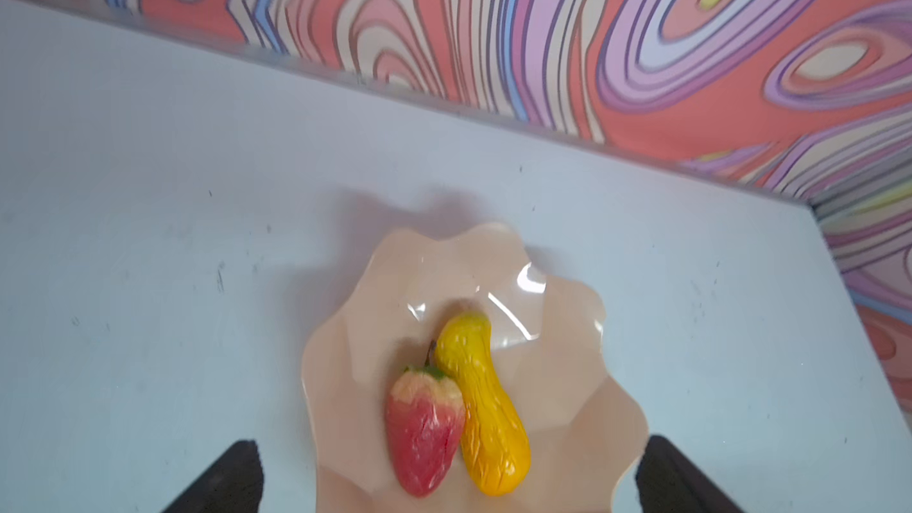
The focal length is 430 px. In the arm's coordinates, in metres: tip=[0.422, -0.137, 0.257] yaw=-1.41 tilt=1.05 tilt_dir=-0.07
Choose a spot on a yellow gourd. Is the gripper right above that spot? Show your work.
Yellow gourd: pixel (489, 410)
Where the gripper would land: (316, 491)
Error right in the picture ≈ 0.113 m
Error up in the picture ≈ 0.046 m
Picture right, in the arm's axes = (cos(yaw), sin(yaw)) = (cos(-1.41), sin(-1.41)) = (0.160, -0.987)
Picture up, in the arm's axes = (-sin(yaw), cos(yaw)) = (0.987, 0.160)
Move = error right × picture right + error up × picture up = 0.113 × (0.160, -0.987) + 0.046 × (0.987, 0.160) = (0.063, -0.104) m
Target = tip + move = (0.422, -0.137) + (0.063, -0.104) = (0.485, -0.241) m
Distance to move = √(0.063² + (-0.104)²) = 0.122 m
Lined up (within 0.02 m)? 0.122 ≥ 0.02, so no
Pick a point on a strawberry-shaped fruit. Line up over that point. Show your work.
Strawberry-shaped fruit: pixel (423, 429)
Where the gripper would land: (316, 491)
Error right in the picture ≈ 0.064 m
Error up in the picture ≈ 0.032 m
Picture right, in the arm's axes = (cos(yaw), sin(yaw)) = (cos(-1.41), sin(-1.41)) = (0.160, -0.987)
Picture up, in the arm's axes = (-sin(yaw), cos(yaw)) = (0.987, 0.160)
Move = error right × picture right + error up × picture up = 0.064 × (0.160, -0.987) + 0.032 × (0.987, 0.160) = (0.042, -0.058) m
Target = tip + move = (0.422, -0.137) + (0.042, -0.058) = (0.464, -0.195) m
Distance to move = √(0.042² + (-0.058)²) = 0.072 m
Lined up before the move (within 0.02 m)? 0.072 ≥ 0.02, so no
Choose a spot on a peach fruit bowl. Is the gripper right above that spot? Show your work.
Peach fruit bowl: pixel (556, 410)
Where the gripper would land: (316, 491)
Error right in the picture ≈ 0.189 m
Error up in the picture ≈ 0.053 m
Picture right, in the arm's axes = (cos(yaw), sin(yaw)) = (cos(-1.41), sin(-1.41)) = (0.160, -0.987)
Picture up, in the arm's axes = (-sin(yaw), cos(yaw)) = (0.987, 0.160)
Move = error right × picture right + error up × picture up = 0.189 × (0.160, -0.987) + 0.053 × (0.987, 0.160) = (0.083, -0.178) m
Target = tip + move = (0.422, -0.137) + (0.083, -0.178) = (0.505, -0.315) m
Distance to move = √(0.083² + (-0.178)²) = 0.196 m
Lined up (within 0.02 m)? 0.196 ≥ 0.02, so no
